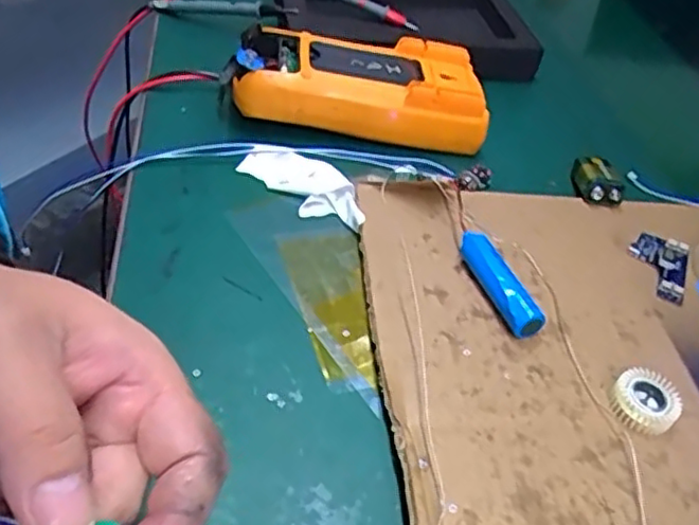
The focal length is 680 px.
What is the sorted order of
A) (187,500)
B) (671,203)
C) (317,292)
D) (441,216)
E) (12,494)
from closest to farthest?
(12,494) < (187,500) < (317,292) < (441,216) < (671,203)

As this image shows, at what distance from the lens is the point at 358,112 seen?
47.3 centimetres

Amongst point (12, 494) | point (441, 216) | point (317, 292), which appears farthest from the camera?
point (441, 216)

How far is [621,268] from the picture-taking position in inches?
16.53

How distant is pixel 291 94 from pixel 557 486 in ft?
0.979

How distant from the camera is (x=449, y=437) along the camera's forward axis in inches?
12.43

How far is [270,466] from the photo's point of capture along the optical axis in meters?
0.307

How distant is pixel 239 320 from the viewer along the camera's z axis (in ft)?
1.204

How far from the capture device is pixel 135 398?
214 millimetres

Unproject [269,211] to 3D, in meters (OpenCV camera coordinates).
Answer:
(-0.051, -0.033, 0.429)

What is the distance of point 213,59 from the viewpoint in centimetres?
61.4

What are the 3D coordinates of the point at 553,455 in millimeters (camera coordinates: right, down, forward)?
(95, 90, 315)

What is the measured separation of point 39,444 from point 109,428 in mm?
33

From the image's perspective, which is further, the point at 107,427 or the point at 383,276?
the point at 383,276

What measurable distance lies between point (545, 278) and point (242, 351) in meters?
0.184

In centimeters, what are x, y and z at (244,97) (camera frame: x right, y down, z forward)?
(-7.2, -11.3, 46.2)

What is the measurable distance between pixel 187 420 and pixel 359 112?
0.306 meters

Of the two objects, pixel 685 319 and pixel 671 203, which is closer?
pixel 685 319

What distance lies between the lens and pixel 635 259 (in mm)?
428

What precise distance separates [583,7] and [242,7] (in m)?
0.710

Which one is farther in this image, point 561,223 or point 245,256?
point 561,223

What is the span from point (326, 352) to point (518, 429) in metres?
0.103

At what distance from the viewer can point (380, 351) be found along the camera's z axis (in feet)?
1.143
